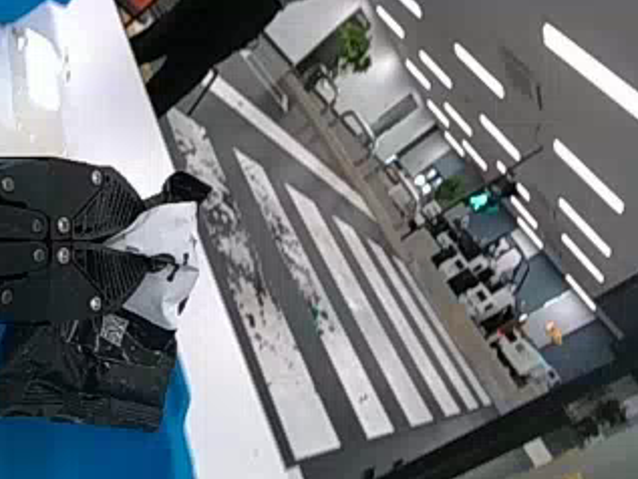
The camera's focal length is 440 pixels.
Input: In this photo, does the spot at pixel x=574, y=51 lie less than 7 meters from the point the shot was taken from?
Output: yes
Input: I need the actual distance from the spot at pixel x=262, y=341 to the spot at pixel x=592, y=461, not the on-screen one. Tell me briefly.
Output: Roughly 1.43 meters.
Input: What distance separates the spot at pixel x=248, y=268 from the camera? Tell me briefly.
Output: Roughly 2.34 meters.
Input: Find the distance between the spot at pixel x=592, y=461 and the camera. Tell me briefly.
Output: Maybe 1.82 meters.
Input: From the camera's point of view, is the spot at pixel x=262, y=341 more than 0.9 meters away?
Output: yes
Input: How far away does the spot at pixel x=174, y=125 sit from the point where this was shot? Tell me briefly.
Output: Maybe 2.67 meters.
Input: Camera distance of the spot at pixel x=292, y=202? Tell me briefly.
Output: Approximately 3.76 meters.
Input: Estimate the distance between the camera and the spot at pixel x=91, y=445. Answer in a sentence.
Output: I'd estimate 0.23 meters.
